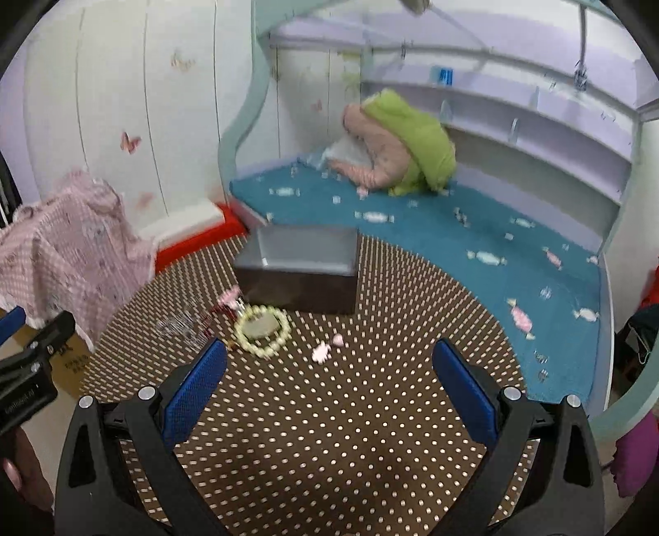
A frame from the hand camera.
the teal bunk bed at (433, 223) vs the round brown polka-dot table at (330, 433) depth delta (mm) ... 845
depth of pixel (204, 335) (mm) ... 277
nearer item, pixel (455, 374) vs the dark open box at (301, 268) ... pixel (455, 374)
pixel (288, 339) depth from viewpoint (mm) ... 279
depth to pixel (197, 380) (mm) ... 78
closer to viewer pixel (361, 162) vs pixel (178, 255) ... pixel (178, 255)
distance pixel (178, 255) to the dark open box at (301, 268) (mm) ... 1085
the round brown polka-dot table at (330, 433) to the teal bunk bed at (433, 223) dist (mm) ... 1021
